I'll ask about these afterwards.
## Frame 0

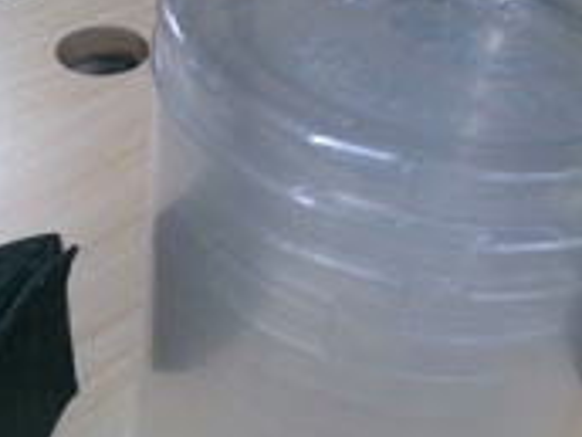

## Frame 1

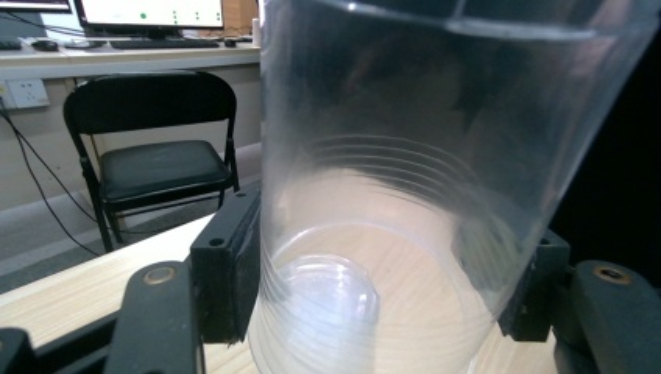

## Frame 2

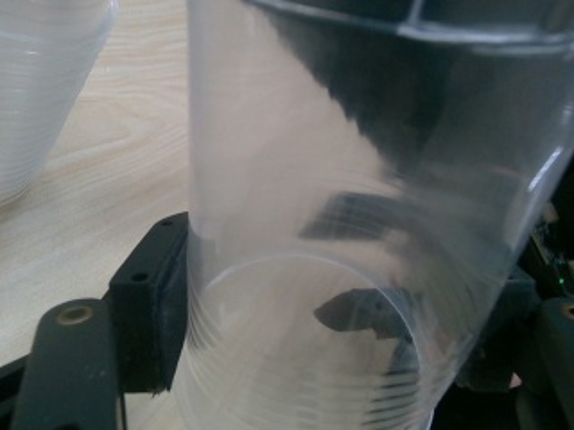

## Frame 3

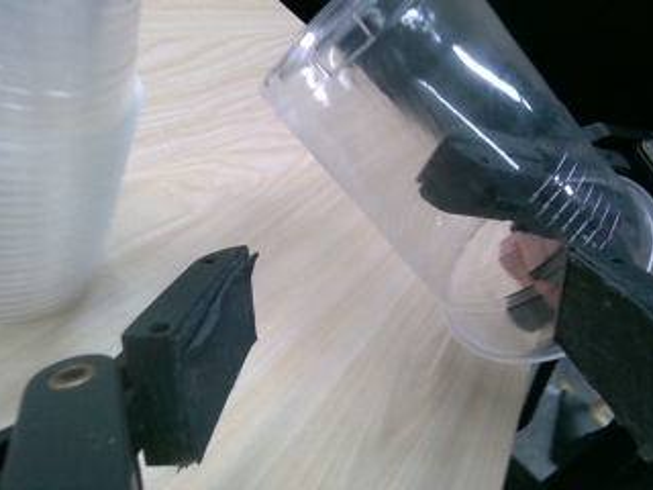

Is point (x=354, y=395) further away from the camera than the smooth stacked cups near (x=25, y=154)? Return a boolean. true
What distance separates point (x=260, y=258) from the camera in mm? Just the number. 260
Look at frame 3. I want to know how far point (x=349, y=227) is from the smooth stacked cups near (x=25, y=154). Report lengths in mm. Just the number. 216
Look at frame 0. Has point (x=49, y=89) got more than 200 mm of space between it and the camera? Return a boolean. true
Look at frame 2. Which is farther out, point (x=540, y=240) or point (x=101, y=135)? point (x=101, y=135)
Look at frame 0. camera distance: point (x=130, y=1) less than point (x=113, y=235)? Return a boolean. false
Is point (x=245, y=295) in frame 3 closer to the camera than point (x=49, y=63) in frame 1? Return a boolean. true
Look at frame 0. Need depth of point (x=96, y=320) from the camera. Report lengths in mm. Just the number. 267
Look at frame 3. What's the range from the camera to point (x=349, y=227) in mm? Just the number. 319
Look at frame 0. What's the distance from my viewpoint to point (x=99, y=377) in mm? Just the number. 250
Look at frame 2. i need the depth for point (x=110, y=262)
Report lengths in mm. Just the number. 181
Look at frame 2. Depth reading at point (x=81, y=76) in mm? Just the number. 135
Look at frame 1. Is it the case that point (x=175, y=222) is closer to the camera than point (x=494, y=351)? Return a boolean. false
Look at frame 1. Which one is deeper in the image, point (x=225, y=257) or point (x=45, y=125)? point (x=45, y=125)
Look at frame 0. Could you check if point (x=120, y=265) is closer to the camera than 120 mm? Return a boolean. false
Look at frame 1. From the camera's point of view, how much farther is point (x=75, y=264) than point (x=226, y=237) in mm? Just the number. 1197
